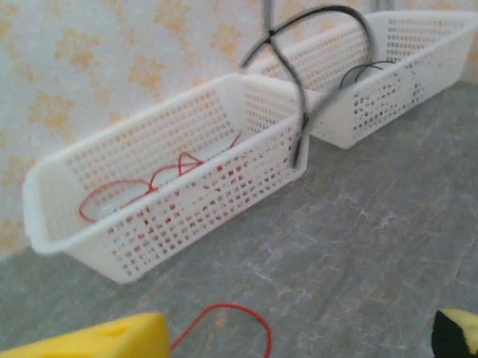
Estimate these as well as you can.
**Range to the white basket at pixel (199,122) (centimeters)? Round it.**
62 cm from the camera.

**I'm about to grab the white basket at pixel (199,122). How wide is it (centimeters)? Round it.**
30 cm, roughly.

